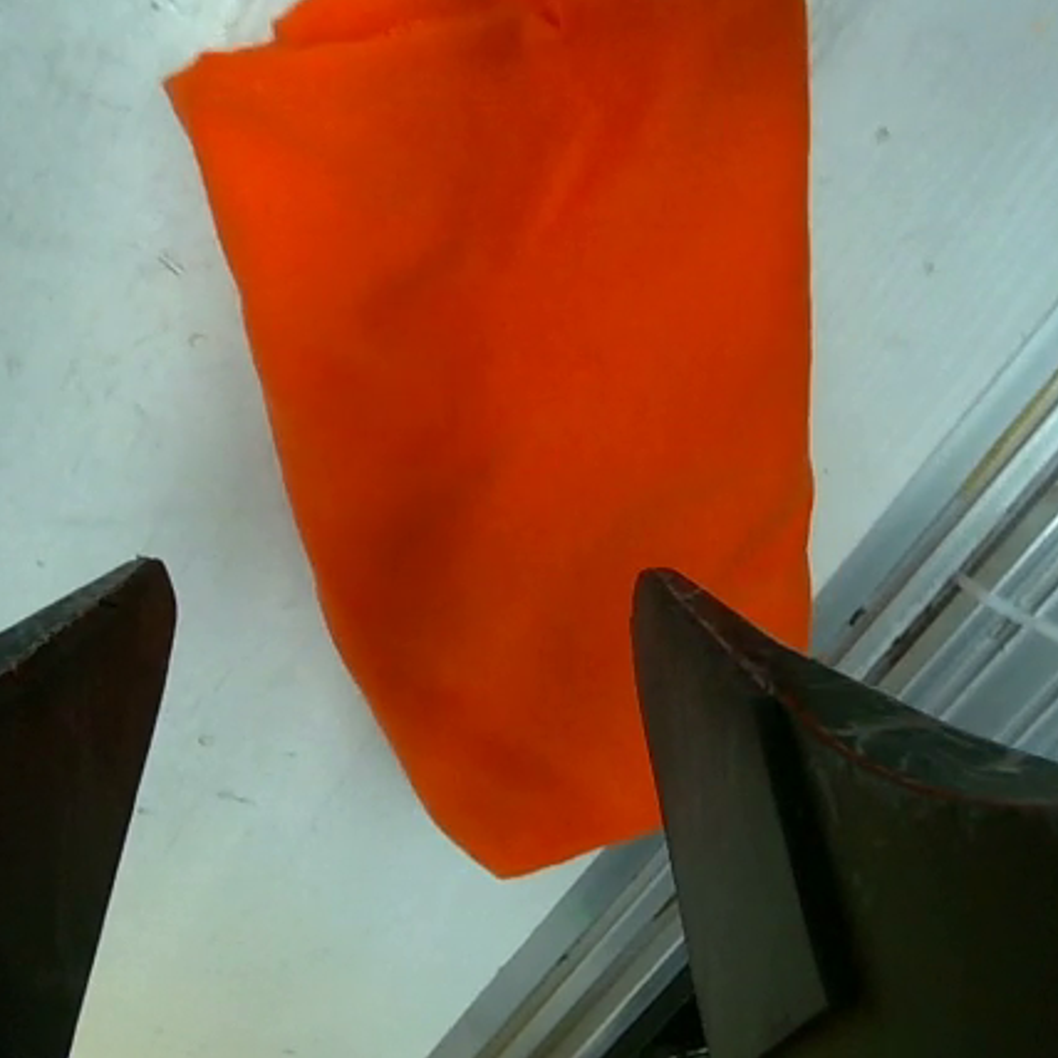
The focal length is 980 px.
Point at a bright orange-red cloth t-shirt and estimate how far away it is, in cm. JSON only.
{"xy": [509, 164], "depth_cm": 18.6}
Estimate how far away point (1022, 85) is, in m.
0.231
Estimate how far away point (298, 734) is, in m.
0.296
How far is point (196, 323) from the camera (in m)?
0.245
